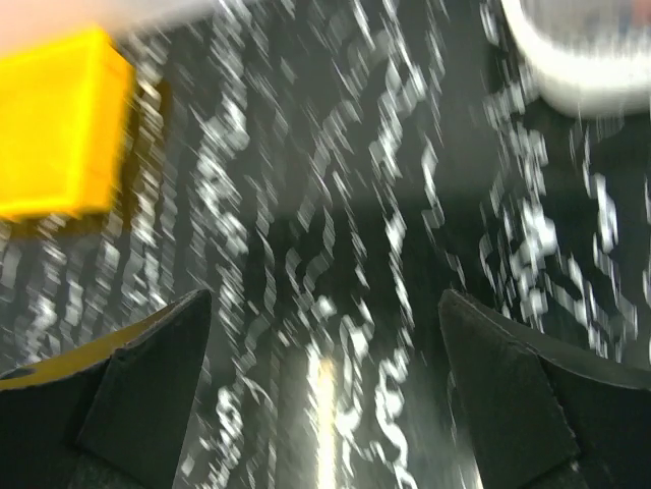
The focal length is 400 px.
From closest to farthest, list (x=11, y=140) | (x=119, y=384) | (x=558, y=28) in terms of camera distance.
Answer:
(x=119, y=384)
(x=558, y=28)
(x=11, y=140)

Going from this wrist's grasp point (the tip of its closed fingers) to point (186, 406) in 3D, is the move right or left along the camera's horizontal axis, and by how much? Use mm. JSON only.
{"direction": "left", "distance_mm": 43}

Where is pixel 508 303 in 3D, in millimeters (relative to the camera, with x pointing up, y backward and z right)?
(-46, -341, 153)

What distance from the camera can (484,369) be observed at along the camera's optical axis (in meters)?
0.11

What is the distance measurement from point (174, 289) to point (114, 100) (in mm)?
284

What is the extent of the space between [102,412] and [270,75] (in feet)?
1.54

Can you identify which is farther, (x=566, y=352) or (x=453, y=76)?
(x=453, y=76)

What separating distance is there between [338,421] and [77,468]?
0.33 meters

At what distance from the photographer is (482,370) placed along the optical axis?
110mm

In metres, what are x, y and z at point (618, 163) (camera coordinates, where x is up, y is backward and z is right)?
(0.072, -0.332, 0.244)

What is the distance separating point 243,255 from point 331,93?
0.672 feet

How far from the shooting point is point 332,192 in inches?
16.50

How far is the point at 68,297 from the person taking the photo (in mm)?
522

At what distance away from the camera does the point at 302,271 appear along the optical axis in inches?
16.25

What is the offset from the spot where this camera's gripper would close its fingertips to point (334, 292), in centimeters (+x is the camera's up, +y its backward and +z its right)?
(-2.4, -24.7, 0.6)

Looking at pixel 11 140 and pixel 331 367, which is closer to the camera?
pixel 331 367

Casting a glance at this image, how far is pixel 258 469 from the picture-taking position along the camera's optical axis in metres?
0.39

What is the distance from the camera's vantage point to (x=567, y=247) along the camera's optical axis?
0.33 meters

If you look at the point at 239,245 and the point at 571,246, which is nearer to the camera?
the point at 571,246

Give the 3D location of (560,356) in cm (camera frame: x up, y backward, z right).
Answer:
(-2.3, -8.5, 5.0)

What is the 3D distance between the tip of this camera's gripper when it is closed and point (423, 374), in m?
0.24

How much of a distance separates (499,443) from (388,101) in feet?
1.24

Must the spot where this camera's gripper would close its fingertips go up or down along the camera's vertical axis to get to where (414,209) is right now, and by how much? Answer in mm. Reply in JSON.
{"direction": "up", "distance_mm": 57}

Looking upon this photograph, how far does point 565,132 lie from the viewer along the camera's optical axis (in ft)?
1.15

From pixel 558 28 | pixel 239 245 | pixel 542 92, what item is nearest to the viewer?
pixel 558 28

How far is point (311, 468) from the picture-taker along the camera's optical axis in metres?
0.37

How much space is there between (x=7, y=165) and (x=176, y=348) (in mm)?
696
